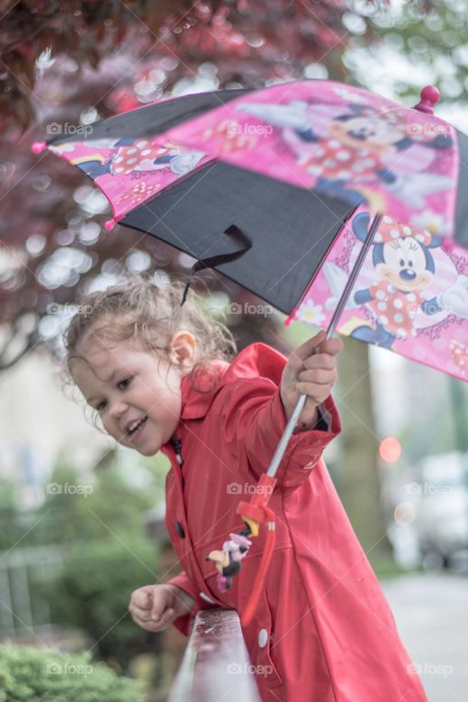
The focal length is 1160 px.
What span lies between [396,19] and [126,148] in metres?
9.88

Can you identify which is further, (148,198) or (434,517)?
(434,517)

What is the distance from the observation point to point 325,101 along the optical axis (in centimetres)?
201

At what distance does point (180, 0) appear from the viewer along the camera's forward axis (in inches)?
127

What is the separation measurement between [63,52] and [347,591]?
72.5 inches

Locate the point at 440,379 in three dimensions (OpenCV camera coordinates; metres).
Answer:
(9.87, 1.38, 56.21)

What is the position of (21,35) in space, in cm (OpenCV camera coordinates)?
(-57, -85, 318)

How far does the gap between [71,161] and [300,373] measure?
0.69 m

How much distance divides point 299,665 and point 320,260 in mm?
882

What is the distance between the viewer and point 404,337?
265 cm

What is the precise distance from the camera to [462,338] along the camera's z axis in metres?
2.61

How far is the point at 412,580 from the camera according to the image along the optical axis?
54.9 feet

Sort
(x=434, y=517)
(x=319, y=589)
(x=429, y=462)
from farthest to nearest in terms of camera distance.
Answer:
(x=429, y=462)
(x=434, y=517)
(x=319, y=589)

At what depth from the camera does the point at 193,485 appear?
2.44 meters

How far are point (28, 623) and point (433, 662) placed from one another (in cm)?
365

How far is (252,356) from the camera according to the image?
8.20ft

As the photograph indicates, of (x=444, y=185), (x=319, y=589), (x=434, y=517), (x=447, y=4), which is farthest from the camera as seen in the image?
(x=434, y=517)

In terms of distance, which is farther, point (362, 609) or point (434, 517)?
point (434, 517)

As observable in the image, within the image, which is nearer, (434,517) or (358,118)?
(358,118)

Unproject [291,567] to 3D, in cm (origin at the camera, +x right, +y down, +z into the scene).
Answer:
(11, 43, 228)

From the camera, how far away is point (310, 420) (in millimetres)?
2225

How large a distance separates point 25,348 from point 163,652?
2.69 meters

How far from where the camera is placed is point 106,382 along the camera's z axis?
8.22 ft
